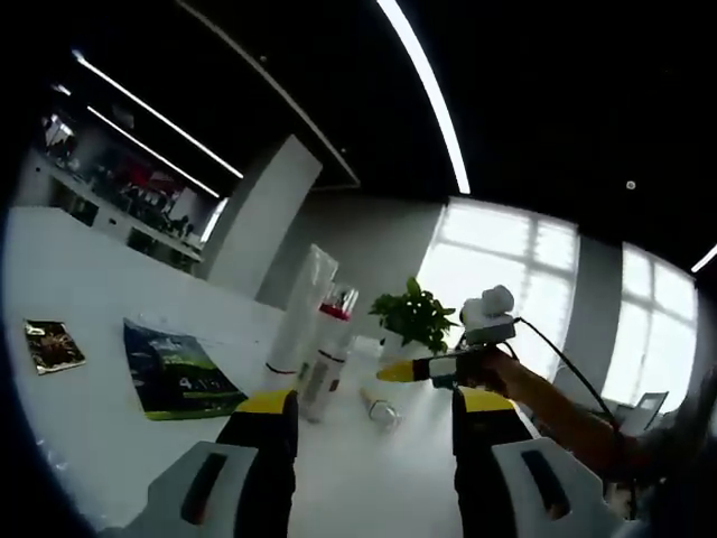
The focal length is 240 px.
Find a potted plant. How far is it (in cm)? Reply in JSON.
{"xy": [411, 316], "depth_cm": 92.7}
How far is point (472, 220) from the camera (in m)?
2.499
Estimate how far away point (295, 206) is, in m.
2.703
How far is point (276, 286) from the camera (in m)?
3.036
